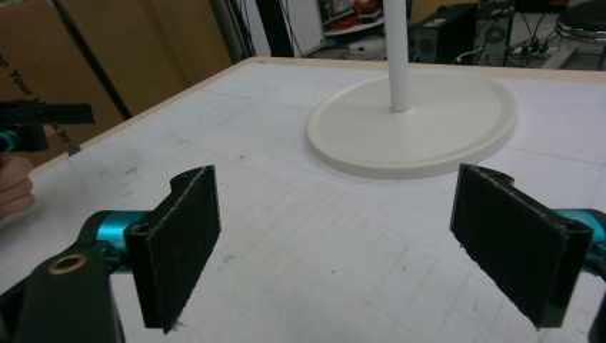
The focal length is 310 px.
Q: What's the distance from my viewpoint to pixel column 235, row 239?
A: 25.3 cm.
Q: What's the depth to pixel column 226, row 220?
A: 27.4 cm.
Q: Pixel column 400, row 76 is how far from the camera?
A: 30.4 cm.
Q: Report the depth value at pixel column 237, row 186.
A: 31.1 cm.
Q: How much distance separates the camera from pixel column 526, row 253?
A: 7.1 cm.
Q: Figure out whether pixel column 285, row 59 or pixel column 402, row 35 is nearer the camera.
A: Pixel column 402, row 35.
